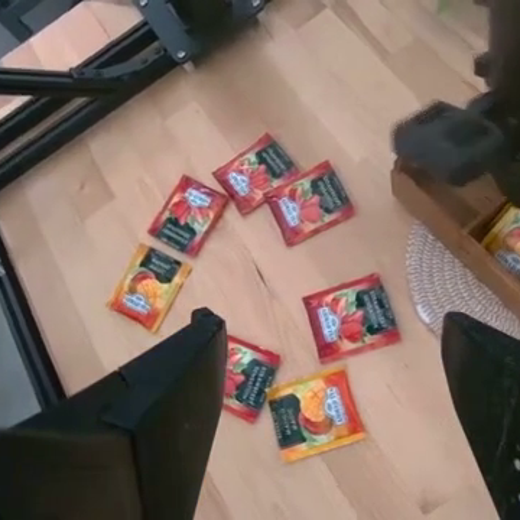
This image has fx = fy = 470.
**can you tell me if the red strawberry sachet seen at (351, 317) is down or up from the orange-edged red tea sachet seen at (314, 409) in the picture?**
up

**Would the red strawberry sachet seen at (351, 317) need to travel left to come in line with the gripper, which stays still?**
yes

